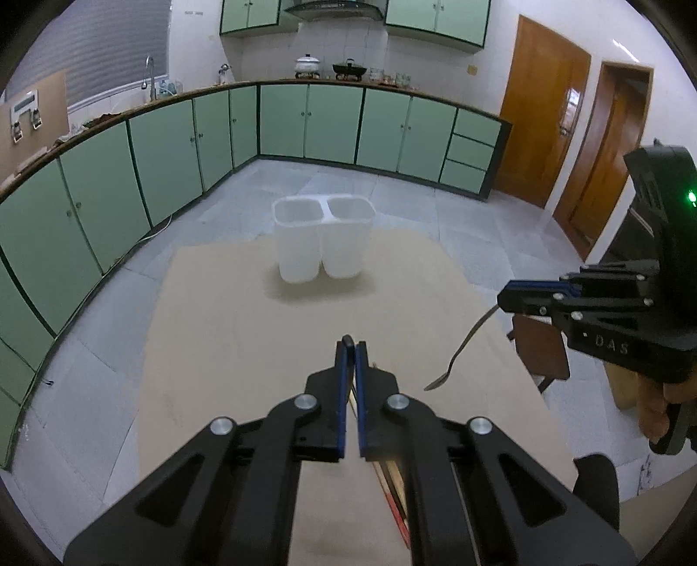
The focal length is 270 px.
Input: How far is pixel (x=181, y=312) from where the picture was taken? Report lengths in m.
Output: approximately 0.37m
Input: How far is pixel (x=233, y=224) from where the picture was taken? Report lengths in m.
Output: approximately 1.42m
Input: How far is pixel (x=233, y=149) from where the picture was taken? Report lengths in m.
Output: approximately 1.79m
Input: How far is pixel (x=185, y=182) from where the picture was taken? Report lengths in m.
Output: approximately 1.39m
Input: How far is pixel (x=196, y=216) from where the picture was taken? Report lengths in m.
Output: approximately 1.45m
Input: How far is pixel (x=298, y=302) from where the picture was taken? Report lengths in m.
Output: approximately 0.41m
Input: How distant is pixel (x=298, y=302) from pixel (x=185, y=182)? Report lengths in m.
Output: approximately 1.54m
